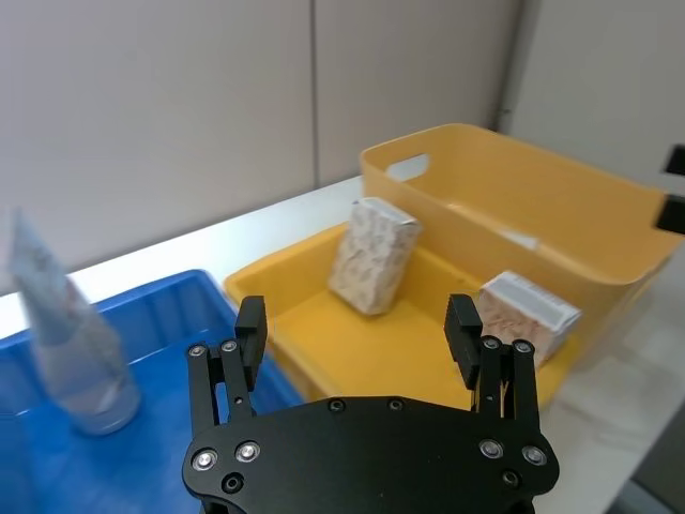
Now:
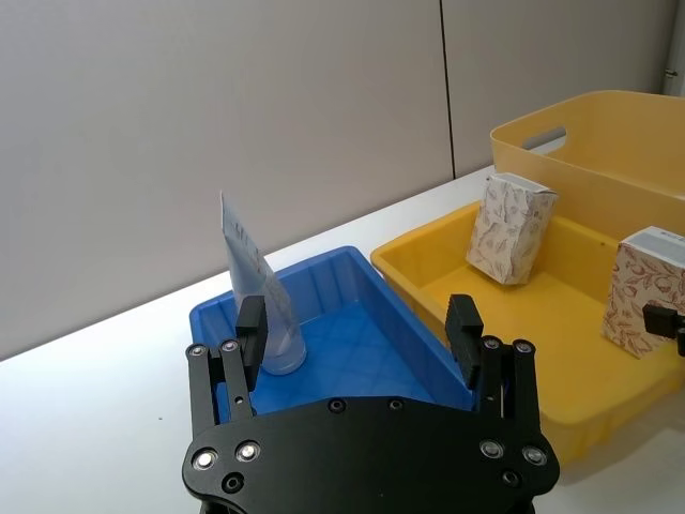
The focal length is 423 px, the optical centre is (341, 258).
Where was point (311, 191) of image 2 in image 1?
[155, 192]
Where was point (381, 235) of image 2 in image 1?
[237, 248]
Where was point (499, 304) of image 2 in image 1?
[361, 334]
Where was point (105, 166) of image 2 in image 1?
out of view
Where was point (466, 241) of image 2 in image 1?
[328, 265]
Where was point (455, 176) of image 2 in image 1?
[317, 185]
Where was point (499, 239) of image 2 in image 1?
[363, 267]
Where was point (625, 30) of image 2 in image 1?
[474, 70]
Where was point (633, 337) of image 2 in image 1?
hidden
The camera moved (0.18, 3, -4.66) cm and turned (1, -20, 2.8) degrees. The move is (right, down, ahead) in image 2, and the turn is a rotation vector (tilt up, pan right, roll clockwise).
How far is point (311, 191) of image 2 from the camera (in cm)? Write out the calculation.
Same point in image 1: (155, 192)
Lens distortion: small
Without the rotation = (155, 192) rotated by (-1, 20, -2.8) degrees = (311, 210)
Shift in y = 210 - 191 = 19 px
Pixels from centre = 210 - 258 = -48 px
Depth = (focal length * move down - pixels from centre * move ahead) / shift = (423 * 3 - (-48) * (-4.66)) / 19 = (1269 - 223.68) / 19 = 1045.32 / 19 = 55.0 cm
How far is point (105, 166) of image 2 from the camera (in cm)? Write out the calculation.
Same point in image 1: out of view, so can't triangulate
Estimated depth ≈ 41.7 cm
